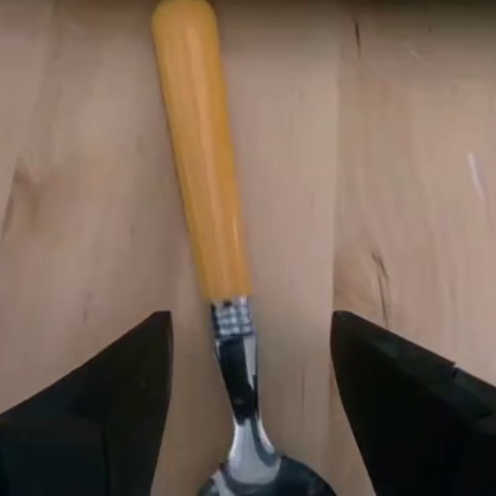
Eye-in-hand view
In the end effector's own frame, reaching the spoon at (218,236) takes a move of 1.0 cm left, 2.1 cm up and 0.8 cm forward.
